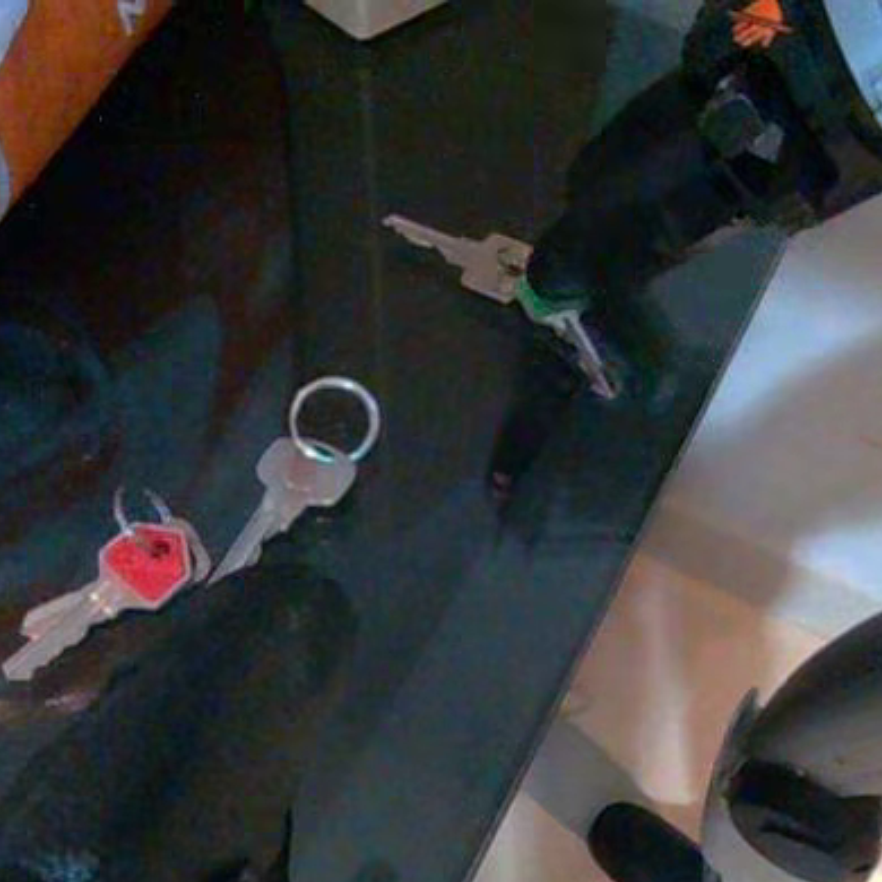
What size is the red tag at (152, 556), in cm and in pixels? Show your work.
Physical size ≈ 1.8 cm
Opposite edges: (124, 585), (177, 532)
Apparent size = sqrt((177 - 124)^2 + (585 - 532)^2) = 75 px
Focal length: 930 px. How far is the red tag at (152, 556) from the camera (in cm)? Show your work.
Distance = focal length * physical size / apparent size = 930 * 1.8 / 75 = 22.3 cm
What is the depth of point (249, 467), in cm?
24.5
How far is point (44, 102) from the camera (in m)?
0.254
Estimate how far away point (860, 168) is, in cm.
19.7
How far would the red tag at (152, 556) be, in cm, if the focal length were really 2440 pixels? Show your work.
Distance = focal length * physical size / apparent size = 2440 * 1.8 / 75 = 58.6 cm
